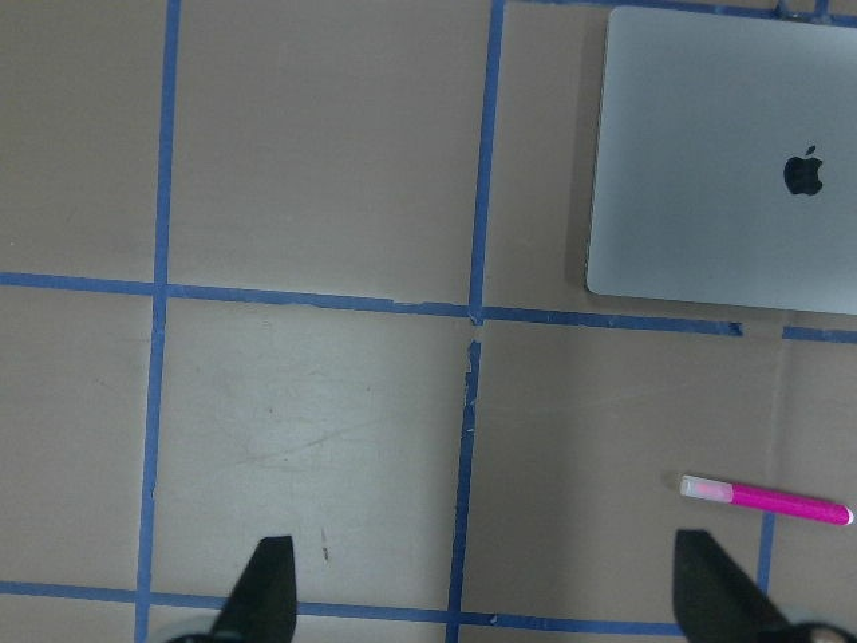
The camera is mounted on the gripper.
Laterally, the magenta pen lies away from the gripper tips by nineteen centimetres right.
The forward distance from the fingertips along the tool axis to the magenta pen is thirty-one centimetres.
